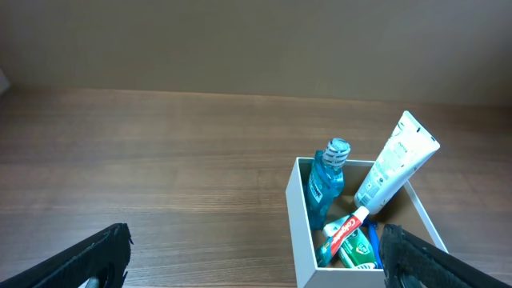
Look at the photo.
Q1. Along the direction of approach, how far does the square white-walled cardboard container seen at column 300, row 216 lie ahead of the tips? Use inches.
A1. approximately 9 in

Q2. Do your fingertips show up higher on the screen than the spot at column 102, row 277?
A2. yes

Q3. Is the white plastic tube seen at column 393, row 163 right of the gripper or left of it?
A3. right

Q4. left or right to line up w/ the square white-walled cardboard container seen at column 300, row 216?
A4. right

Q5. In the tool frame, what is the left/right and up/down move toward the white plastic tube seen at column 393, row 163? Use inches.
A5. right by 8 in, then down by 5 in

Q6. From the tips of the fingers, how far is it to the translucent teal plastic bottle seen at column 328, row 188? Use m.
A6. approximately 0.30 m

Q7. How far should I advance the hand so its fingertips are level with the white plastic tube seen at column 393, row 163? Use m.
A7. approximately 0.27 m

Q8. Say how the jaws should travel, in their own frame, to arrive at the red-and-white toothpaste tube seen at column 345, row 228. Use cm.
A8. right by 14 cm, then down by 23 cm, then forward by 24 cm

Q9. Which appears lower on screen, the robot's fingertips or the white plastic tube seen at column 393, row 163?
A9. the robot's fingertips

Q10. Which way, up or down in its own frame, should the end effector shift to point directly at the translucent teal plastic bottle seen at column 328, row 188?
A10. down

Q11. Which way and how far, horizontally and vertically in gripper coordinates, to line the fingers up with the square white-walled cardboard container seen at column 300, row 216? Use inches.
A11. right by 3 in, then down by 8 in

